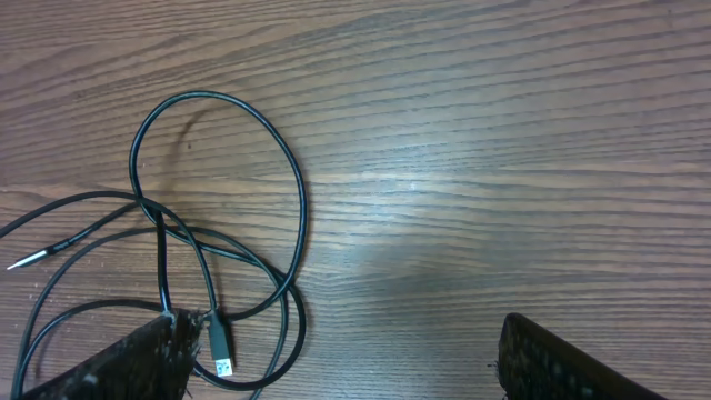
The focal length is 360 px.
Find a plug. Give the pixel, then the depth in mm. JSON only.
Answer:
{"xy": [222, 355], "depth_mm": 263}

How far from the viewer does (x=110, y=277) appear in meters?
0.289

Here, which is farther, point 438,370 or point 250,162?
point 250,162

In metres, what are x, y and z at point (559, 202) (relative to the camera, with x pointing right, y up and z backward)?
(0.138, -0.003, -0.240)

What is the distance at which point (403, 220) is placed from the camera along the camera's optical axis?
0.838 ft

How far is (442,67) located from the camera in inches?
10.13

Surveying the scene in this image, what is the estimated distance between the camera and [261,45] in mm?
280

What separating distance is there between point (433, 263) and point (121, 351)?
0.208 m

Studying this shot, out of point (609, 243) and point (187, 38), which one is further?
point (187, 38)

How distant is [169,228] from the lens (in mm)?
279

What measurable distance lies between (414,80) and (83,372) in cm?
24.7

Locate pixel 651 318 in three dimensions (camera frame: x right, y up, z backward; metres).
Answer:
(0.190, -0.076, -0.227)

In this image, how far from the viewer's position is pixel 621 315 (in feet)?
0.755

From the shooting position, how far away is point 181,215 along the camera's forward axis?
282mm

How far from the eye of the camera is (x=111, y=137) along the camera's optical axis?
297 millimetres

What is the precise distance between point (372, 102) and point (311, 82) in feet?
0.162

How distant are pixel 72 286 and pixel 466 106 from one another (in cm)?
34.2
